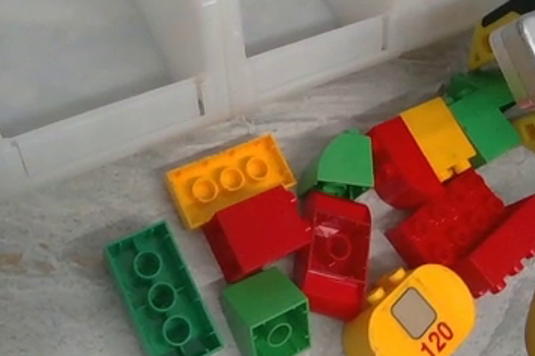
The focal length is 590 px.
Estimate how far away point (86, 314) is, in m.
0.276
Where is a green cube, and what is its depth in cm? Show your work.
Position in the image: (268, 316)
Edge pixels: (234, 333), (307, 302)
Span in the image = √((307 - 234)² + (333 - 302)²) = 79 px
Actual span ≈ 3.7 cm
Depth = focal length · actual span / span in the image = 590 · 3.7 / 79 = 27.6 cm
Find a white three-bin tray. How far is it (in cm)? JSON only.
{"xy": [230, 23], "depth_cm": 28.5}
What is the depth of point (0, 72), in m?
0.318
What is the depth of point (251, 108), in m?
0.313
